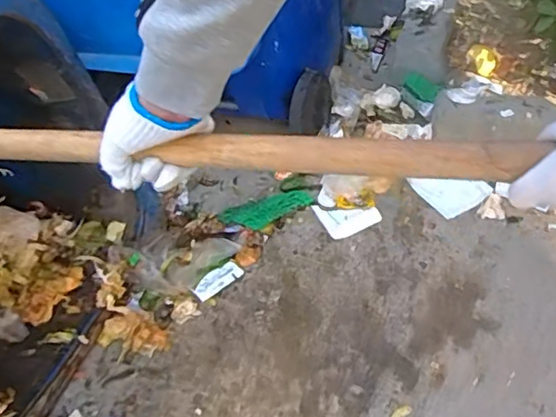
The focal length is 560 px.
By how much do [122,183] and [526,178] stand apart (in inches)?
15.05

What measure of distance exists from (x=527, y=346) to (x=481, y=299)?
115 mm

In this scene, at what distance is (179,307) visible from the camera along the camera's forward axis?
1094 millimetres

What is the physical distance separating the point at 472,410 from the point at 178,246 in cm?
65.7

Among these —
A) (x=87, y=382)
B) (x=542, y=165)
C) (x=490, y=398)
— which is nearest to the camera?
(x=542, y=165)

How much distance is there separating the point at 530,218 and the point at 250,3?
2.892 feet

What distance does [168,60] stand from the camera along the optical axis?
455mm

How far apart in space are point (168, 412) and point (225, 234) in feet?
1.15

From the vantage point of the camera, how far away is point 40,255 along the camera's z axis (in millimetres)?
1151

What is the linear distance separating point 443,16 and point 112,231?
3.202 feet

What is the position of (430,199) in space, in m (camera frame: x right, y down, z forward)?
(0.336, -0.022, 1.170)

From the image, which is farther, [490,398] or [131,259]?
[131,259]

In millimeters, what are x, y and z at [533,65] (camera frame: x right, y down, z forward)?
(646, -361, 1298)

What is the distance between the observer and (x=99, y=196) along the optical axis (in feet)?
3.95

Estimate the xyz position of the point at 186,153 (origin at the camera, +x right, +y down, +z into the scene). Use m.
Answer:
(-0.082, -0.054, 0.539)

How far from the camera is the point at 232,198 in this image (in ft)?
4.19

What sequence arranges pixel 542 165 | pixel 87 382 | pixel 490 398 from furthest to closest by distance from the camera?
pixel 87 382
pixel 490 398
pixel 542 165

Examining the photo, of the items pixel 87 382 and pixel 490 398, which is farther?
pixel 87 382

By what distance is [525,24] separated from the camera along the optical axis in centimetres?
141.4

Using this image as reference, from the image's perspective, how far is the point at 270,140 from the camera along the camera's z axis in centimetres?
49.6

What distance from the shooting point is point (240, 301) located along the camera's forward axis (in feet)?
3.60

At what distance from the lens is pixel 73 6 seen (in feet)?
3.49

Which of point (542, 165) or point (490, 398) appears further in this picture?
point (490, 398)
